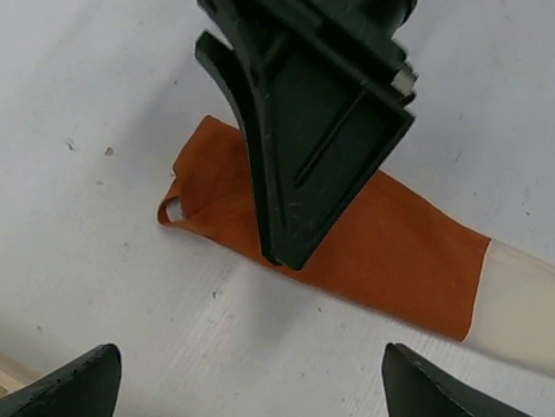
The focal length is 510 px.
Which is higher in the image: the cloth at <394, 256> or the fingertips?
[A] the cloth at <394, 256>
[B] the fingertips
A

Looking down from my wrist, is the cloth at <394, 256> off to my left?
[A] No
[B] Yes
A

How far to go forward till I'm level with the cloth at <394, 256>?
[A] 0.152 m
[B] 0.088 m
A

